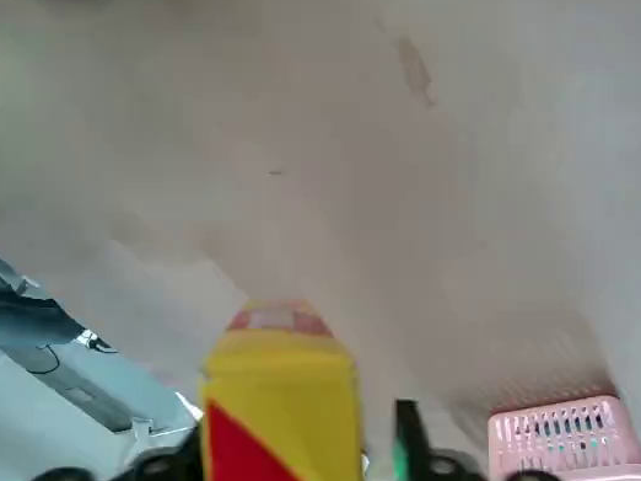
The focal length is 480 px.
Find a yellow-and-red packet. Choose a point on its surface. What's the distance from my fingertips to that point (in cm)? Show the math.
Where the fingertips would meet: at (317, 421), depth ≈ 15.6 cm
Yellow-and-red packet: at (281, 431), depth ≈ 10.8 cm
Ahead = object depth - fingertip depth = 10.8 - 15.6 = -4.8 cm
Right of the fingertips ≈ -0.5 cm
Down from the fingertips ≈ -1.3 cm
Total distance = sqrt(ahead^2 + right^2 + down^2) = sqrt((-4.8)^2 + (-0.5)^2 + (-1.3)^2) = 5.0 cm
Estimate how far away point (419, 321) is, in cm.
74.1
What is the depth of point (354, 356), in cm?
82.1
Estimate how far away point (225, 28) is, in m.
0.478
